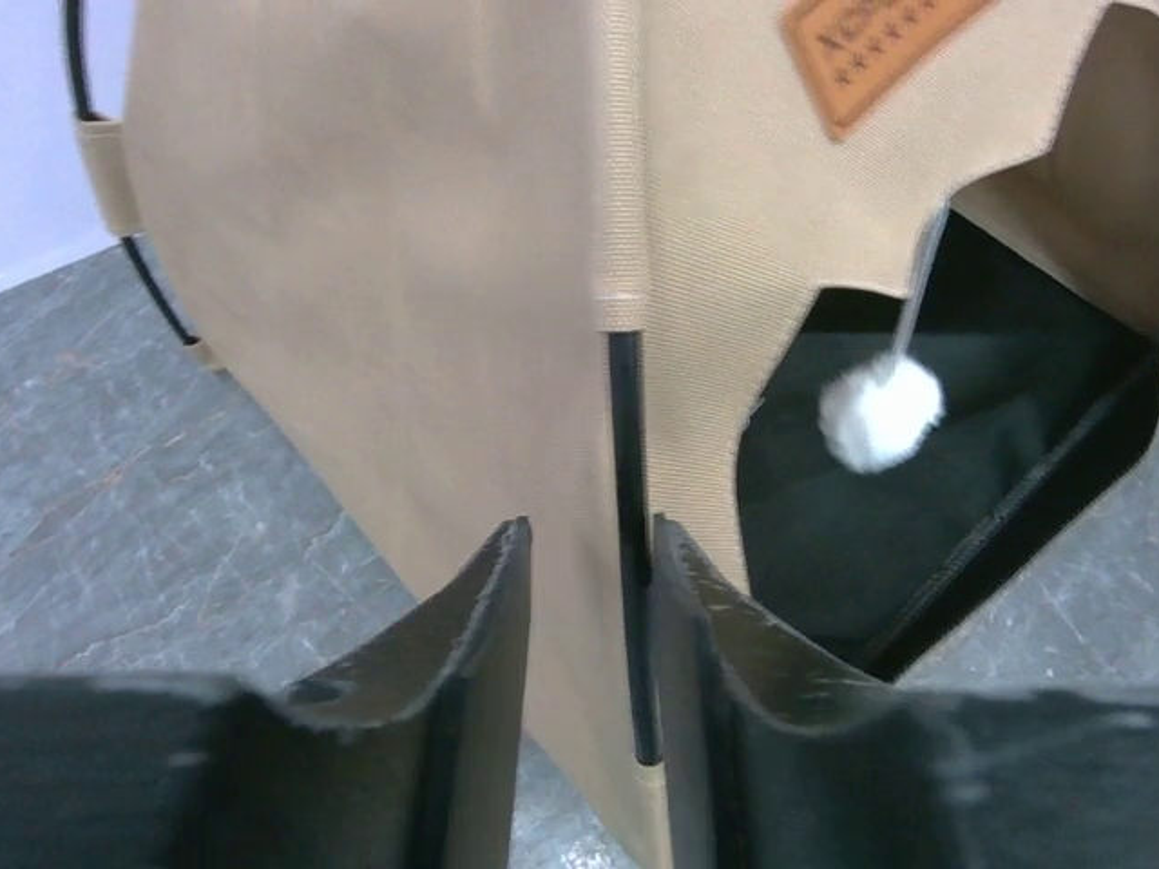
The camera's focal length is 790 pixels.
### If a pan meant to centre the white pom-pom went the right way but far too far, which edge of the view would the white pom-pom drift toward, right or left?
Left

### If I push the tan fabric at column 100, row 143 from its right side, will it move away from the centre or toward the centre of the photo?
Away from the centre

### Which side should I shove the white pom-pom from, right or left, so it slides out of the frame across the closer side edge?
Left

